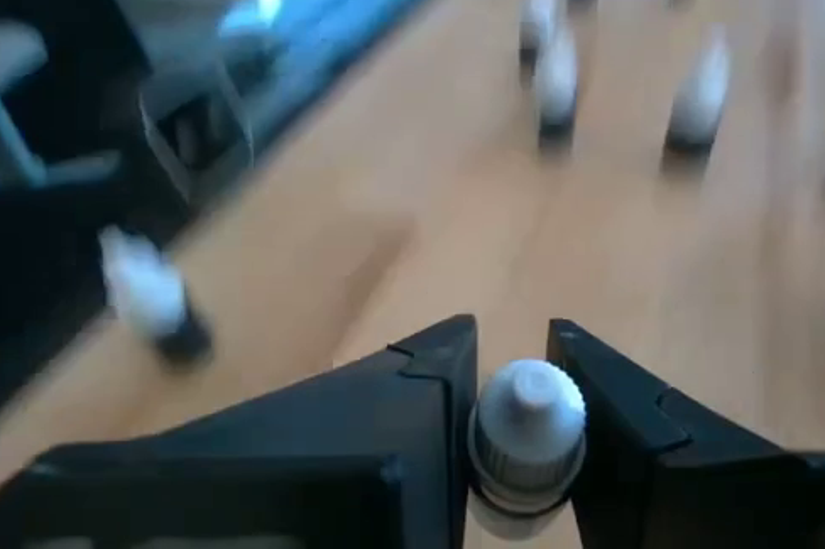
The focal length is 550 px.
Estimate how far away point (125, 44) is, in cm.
144.3
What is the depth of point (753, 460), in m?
0.04
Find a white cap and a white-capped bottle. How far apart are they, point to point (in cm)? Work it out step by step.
White cap: pixel (144, 284), depth ≈ 16.0 cm
White-capped bottle: pixel (704, 90), depth ≈ 20.5 cm
Offset in the image plane ≈ 19.6 cm
Depth offset = 20.5 - 16.0 = 4.5 cm
Straight-line distance = √(offset in the image plane² + depth offset²) = √(19.6² + 4.5²) = 20.1 cm
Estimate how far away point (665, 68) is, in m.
0.28
